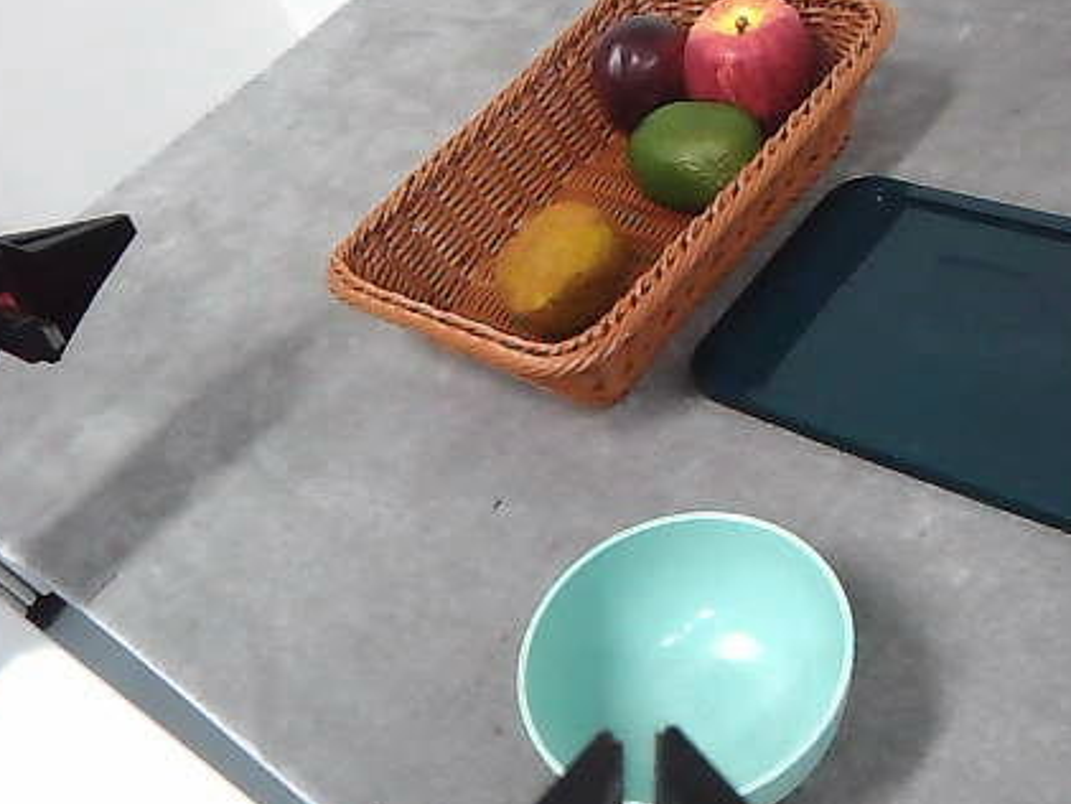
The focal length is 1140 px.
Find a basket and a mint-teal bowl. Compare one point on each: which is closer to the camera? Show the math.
Basket: at (418, 260), depth ~ 63.0 cm
Mint-teal bowl: at (705, 624), depth ~ 44.7 cm
Compare the depths: 44.7 < 63.0
Closer: mint-teal bowl
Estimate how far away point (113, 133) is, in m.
1.477
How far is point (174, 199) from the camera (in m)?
0.810
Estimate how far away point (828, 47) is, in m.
0.619
